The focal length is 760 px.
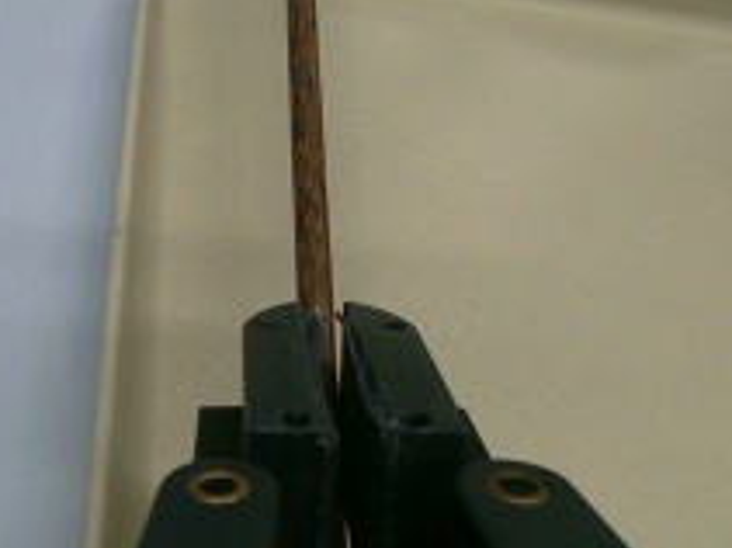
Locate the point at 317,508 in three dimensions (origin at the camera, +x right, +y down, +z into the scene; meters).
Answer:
(-0.005, 0.024, 0.077)

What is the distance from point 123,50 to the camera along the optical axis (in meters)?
0.198

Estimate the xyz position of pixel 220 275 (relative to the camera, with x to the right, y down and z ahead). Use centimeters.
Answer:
(-3.1, 0.0, 15.7)

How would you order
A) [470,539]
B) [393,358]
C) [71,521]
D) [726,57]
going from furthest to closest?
[726,57] > [71,521] > [393,358] > [470,539]

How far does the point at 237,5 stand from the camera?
0.725ft

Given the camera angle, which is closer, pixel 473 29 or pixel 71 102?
pixel 71 102

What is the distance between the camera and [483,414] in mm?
155

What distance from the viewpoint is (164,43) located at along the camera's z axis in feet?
0.658

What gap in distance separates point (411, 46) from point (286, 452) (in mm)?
180

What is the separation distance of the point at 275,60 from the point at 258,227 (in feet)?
0.207

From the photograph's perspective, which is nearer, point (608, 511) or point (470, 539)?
point (470, 539)

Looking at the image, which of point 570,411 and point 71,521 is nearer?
point 71,521

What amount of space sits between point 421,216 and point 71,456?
0.329 ft

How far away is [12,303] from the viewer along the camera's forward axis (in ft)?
0.454

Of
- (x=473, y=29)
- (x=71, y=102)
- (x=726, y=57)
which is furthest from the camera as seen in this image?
(x=726, y=57)

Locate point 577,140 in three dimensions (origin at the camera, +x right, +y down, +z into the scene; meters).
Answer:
(0.057, -0.037, 0.224)

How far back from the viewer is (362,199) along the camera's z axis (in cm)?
18.4

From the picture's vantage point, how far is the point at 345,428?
9.3cm

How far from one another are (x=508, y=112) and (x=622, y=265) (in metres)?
0.056

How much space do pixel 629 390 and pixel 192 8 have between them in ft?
0.500

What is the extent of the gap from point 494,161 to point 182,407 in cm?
11.2

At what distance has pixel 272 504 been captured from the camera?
2.64 inches

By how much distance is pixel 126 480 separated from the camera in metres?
0.122
